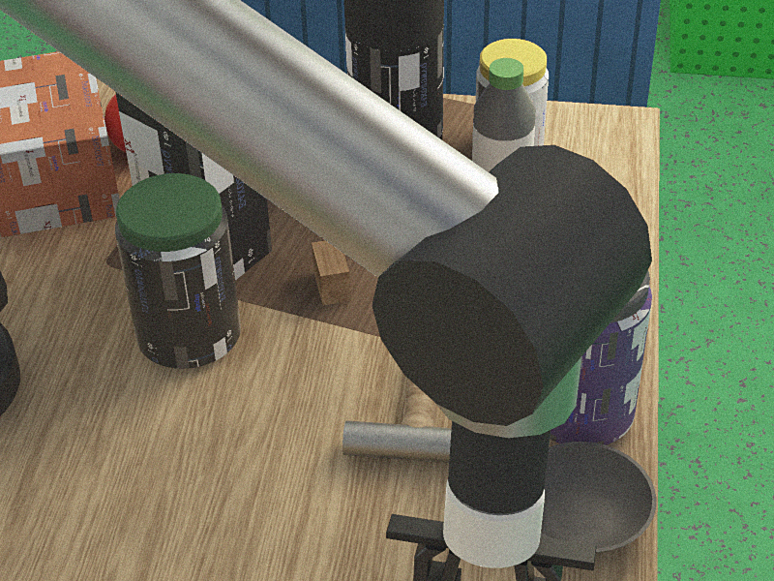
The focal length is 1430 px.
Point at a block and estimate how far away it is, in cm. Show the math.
Pixel: (331, 273)
Edge pixels: (315, 274), (348, 269)
Span in pixels = √((348 − 315)² + (274 − 269)²) = 33 px
Actual span ≈ 2.9 cm
Distance from the camera = focal length × actual span ÷ span in pixels = 1430 × 2.9 ÷ 33 = 125.7 cm
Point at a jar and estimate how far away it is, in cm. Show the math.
Pixel: (178, 270)
Edge pixels: (165, 175), (189, 367)
Span in pixels = √((189 − 165)² + (367 − 175)²) = 193 px
Actual span ≈ 15.9 cm
Distance from the camera = focal length × actual span ÷ span in pixels = 1430 × 15.9 ÷ 193 = 117.8 cm
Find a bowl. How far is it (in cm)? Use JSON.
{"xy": [596, 496], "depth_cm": 106.9}
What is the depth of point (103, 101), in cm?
145.7
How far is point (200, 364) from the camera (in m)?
1.171
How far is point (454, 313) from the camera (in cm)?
68.7
